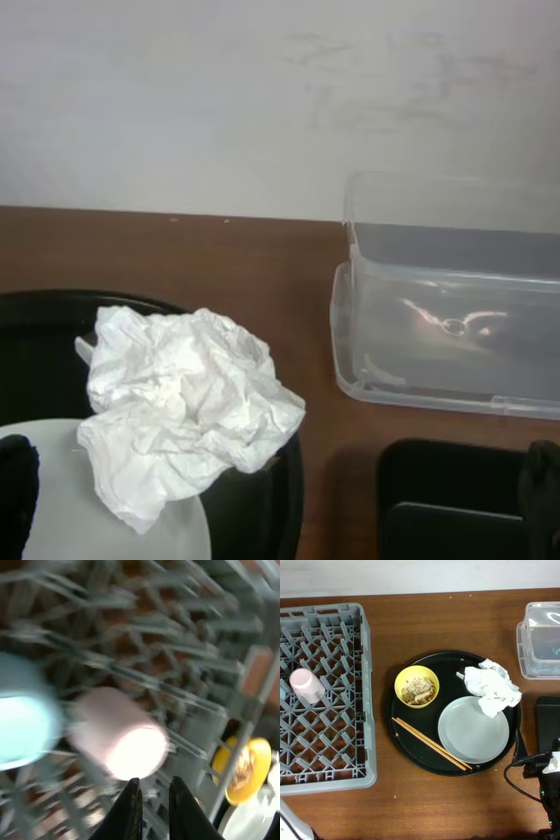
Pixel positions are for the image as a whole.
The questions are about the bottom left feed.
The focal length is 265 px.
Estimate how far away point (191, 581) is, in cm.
32.4
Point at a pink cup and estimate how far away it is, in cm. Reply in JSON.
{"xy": [118, 742], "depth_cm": 21.4}
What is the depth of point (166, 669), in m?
0.346
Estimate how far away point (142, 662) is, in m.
0.321
